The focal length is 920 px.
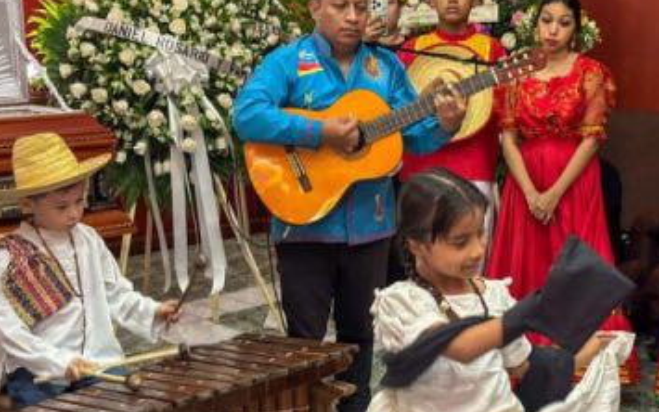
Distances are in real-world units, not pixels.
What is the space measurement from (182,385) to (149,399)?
0.39 ft

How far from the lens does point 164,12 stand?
4.23 m

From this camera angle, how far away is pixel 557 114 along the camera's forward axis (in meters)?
3.96

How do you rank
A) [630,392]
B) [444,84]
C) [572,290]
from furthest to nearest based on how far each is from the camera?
1. [630,392]
2. [444,84]
3. [572,290]

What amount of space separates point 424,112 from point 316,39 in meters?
0.48

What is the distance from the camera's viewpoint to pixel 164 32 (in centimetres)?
425

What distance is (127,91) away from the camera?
4.21 m

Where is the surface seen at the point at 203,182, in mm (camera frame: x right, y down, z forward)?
(-551, -99, 4180)

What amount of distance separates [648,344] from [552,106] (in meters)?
1.47

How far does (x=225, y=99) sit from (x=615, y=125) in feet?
7.67

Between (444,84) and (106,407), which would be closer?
(106,407)

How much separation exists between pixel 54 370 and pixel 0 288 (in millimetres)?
277

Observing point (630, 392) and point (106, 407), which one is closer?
point (106, 407)

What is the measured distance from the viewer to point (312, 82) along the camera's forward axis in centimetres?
331

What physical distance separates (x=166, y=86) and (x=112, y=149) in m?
0.36

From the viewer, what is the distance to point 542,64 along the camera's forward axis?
147 inches

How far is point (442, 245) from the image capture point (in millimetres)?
1837

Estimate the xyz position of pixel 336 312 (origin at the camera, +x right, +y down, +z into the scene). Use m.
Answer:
(0.03, 0.41, 3.52)

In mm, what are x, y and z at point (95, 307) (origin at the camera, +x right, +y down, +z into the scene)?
(-706, 311, 2884)

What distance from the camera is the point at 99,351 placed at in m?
2.90

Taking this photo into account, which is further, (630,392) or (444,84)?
(630,392)

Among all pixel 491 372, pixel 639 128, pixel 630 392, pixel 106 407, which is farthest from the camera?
pixel 639 128

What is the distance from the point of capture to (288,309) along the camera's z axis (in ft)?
11.2
